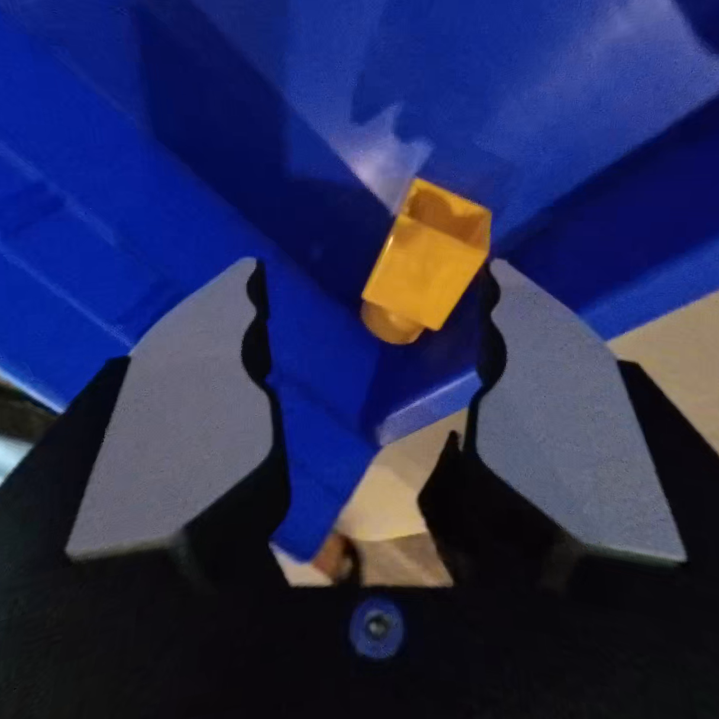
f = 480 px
Seen from the camera, of point column 427, row 389 and point column 28, row 539 the further one is point column 427, row 389.
The estimated distance from the yellow block at column 430, row 263 to point column 203, row 522 is 0.111 m.
Between the yellow block at column 430, row 263 and point column 203, row 522, the one lying at greater depth is the yellow block at column 430, row 263.
The distance separating point column 427, row 389 and point column 141, row 521 is roughly 0.121 m.
